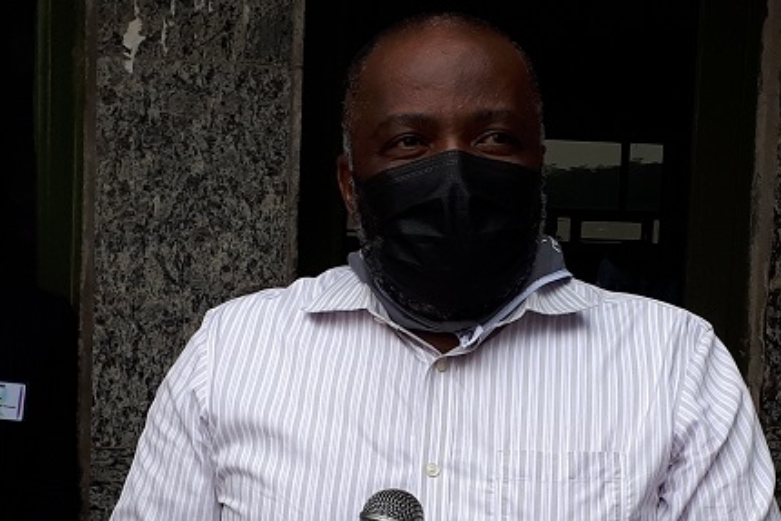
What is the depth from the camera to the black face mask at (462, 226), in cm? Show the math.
Opposite edges: (356, 212), (543, 212)
Actual span across the view ≈ 15.5 cm
Apparent span = 543 - 356 = 187 px
Focal length ≈ 990 px
Distance from the camera = focal length × actual span / apparent span = 990 × 15.5 / 187 = 82.1 cm
